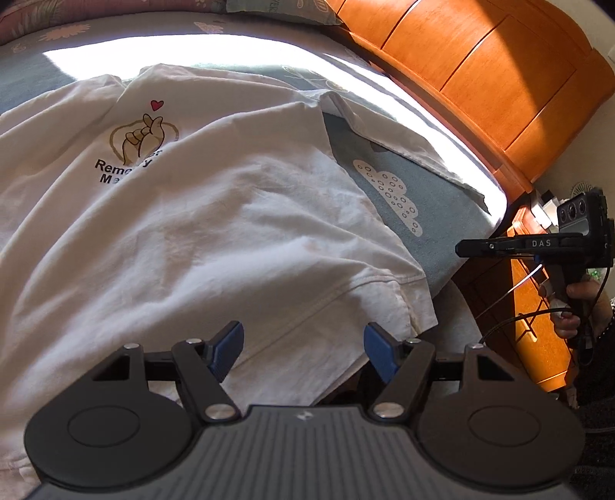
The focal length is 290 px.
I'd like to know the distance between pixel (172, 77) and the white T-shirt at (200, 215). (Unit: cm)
19.1 cm
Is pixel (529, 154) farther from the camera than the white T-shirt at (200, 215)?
yes
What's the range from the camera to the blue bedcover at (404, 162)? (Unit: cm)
43.0 cm
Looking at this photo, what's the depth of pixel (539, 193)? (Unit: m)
0.579 m
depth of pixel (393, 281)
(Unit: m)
0.248 m
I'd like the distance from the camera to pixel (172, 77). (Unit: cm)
25.6 cm
